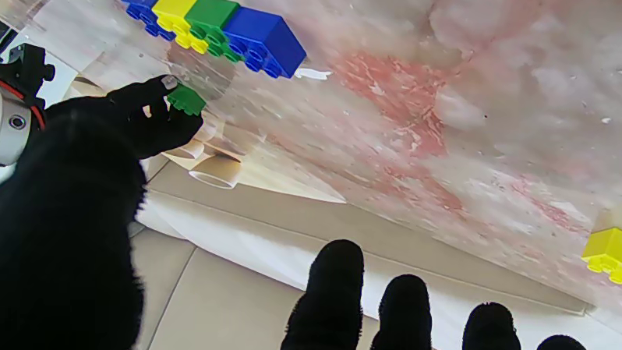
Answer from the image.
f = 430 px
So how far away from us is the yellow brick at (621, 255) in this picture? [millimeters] 230 mm
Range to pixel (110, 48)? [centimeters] 49.0 cm
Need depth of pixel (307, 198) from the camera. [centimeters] 67.6 cm
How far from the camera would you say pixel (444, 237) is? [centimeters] 47.7 cm
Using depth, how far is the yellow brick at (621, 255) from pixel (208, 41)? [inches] 10.9 in
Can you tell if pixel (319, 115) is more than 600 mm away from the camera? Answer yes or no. no
